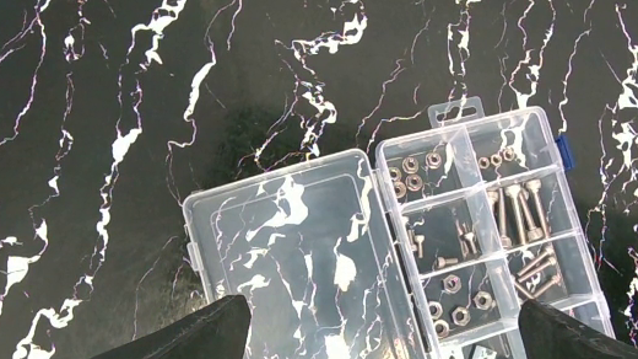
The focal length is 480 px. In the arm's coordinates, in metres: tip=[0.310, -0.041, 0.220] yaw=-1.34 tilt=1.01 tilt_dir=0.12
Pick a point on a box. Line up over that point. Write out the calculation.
Box: at (313, 239)
Spot straight below the gripper: (336, 312)
Error right in the picture ≈ -0.019 m
Error up in the picture ≈ 0.055 m
Picture right, in the arm's axes = (cos(yaw), sin(yaw)) = (cos(-1.34), sin(-1.34)) = (0.229, -0.973)
Picture up, in the arm's axes = (-sin(yaw), cos(yaw)) = (0.973, 0.229)
Move = error right × picture right + error up × picture up = -0.019 × (0.229, -0.973) + 0.055 × (0.973, 0.229) = (0.049, 0.031) m
Goal = tip + move = (0.310, -0.041) + (0.049, 0.031) = (0.359, -0.010) m
Length of the move = √(0.049² + 0.031²) = 0.058 m
Lined up before moving (within 0.02 m)? 0.058 ≥ 0.02, so no
